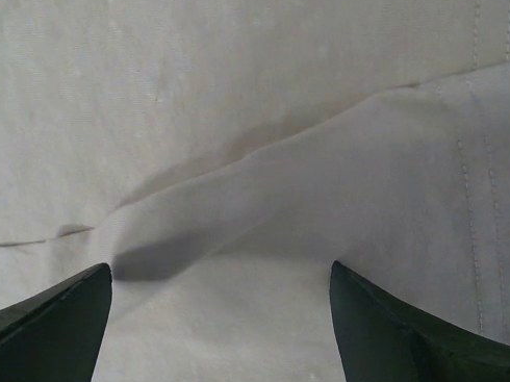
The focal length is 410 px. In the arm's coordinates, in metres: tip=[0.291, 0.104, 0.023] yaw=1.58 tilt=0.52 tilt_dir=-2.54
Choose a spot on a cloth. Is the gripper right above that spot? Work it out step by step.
Cloth: pixel (84, 121)
Where the gripper would land: (230, 256)
Error right in the image ≈ -0.058 m
Error up in the image ≈ 0.050 m
Image right, in the arm's axes = (cos(yaw), sin(yaw)) = (cos(1.58), sin(1.58)) = (-0.009, 1.000)
Image up, in the arm's axes = (-sin(yaw), cos(yaw)) = (-1.000, -0.009)
Move = error right * image right + error up * image up = -0.058 * (-0.009, 1.000) + 0.050 * (-1.000, -0.009) = (-0.049, -0.058) m
Goal = tip + move = (0.291, 0.104) + (-0.049, -0.058) = (0.242, 0.046) m
Distance to move = sqrt((-0.049)^2 + (-0.058)^2) = 0.076 m
Lined up (within 0.02 m)? 0.076 >= 0.02, so no
